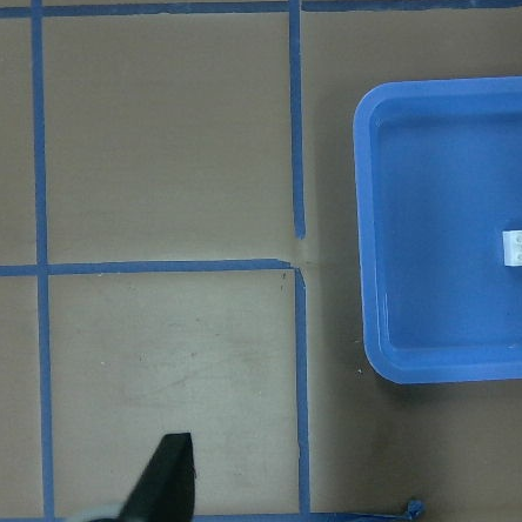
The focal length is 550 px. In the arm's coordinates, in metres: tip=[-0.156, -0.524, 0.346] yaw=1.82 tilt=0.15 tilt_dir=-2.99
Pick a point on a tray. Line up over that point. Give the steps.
Tray: at (464, 160)
Where the gripper would land: (332, 317)
Offset right in the picture: about 0.127 m
Offset up in the picture: about 0.144 m
Picture right, in the arm's axes = (cos(yaw), sin(yaw)) = (cos(1.82), sin(1.82)) = (-0.247, 0.969)
Picture up, in the arm's axes = (-sin(yaw), cos(yaw)) = (-0.969, -0.247)
Move = offset right * picture right + offset up * picture up = 0.127 * (-0.247, 0.969) + 0.144 * (-0.969, -0.247) = (-0.171, 0.087) m
Goal = tip + move = (-0.156, -0.524) + (-0.171, 0.087) = (-0.327, -0.437) m
Distance to move = sqrt((-0.171)^2 + 0.087^2) = 0.192 m
Lined up before moving (within 0.02 m)? 0.192 >= 0.02, so no
